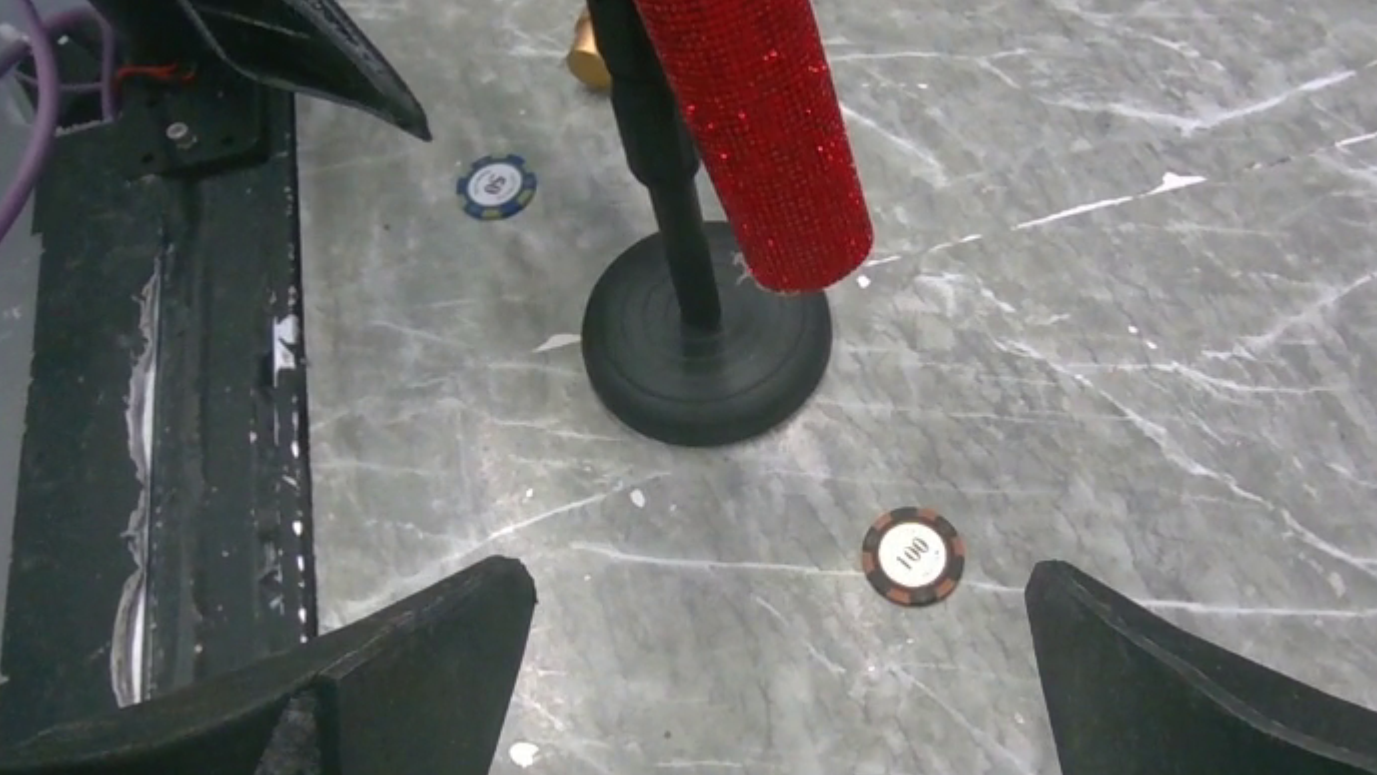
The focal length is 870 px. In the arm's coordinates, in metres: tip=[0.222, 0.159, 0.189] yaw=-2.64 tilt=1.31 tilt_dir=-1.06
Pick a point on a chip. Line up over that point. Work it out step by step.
Chip: at (913, 557)
Where the gripper would land: (809, 740)
Gap right in the image ≈ 0.041 m
Gap up in the image ≈ 0.069 m
Image right, in the arm's axes = (cos(yaw), sin(yaw)) = (cos(-2.64), sin(-2.64)) = (-0.877, -0.481)
Image up, in the arm's axes = (-sin(yaw), cos(yaw)) = (0.481, -0.877)
Move = gap right * image right + gap up * image up = 0.041 * (-0.877, -0.481) + 0.069 * (0.481, -0.877) = (-0.003, -0.080) m
Goal = tip + move = (0.222, 0.159) + (-0.003, -0.080) = (0.219, 0.079) m
Distance to move = sqrt((-0.003)^2 + (-0.080)^2) = 0.080 m
Lined up to begin with (within 0.02 m)? 0.080 >= 0.02, so no
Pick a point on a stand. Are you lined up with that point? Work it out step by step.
Stand: at (707, 367)
Where the gripper would land: (809, 740)
Gap right in the image ≈ -0.042 m
Gap up in the image ≈ 0.148 m
Image right, in the arm's axes = (cos(yaw), sin(yaw)) = (cos(-2.64), sin(-2.64)) = (-0.877, -0.481)
Image up, in the arm's axes = (-sin(yaw), cos(yaw)) = (0.481, -0.877)
Move = gap right * image right + gap up * image up = -0.042 * (-0.877, -0.481) + 0.148 * (0.481, -0.877) = (0.108, -0.110) m
Goal = tip + move = (0.222, 0.159) + (0.108, -0.110) = (0.330, 0.049) m
Distance to move = sqrt(0.108^2 + (-0.110)^2) = 0.154 m
Lined up (within 0.02 m)? 0.154 >= 0.02, so no
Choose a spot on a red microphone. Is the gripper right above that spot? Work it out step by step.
Red microphone: at (773, 127)
Where the gripper would land: (809, 740)
Gap right in the image ≈ -0.003 m
Gap up in the image ≈ 0.118 m
Image right, in the arm's axes = (cos(yaw), sin(yaw)) = (cos(-2.64), sin(-2.64)) = (-0.877, -0.481)
Image up, in the arm's axes = (-sin(yaw), cos(yaw)) = (0.481, -0.877)
Move = gap right * image right + gap up * image up = -0.003 * (-0.877, -0.481) + 0.118 * (0.481, -0.877) = (0.059, -0.102) m
Goal = tip + move = (0.222, 0.159) + (0.059, -0.102) = (0.281, 0.057) m
Distance to move = sqrt(0.059^2 + (-0.102)^2) = 0.118 m
Lined up (within 0.02 m)? 0.118 >= 0.02, so no
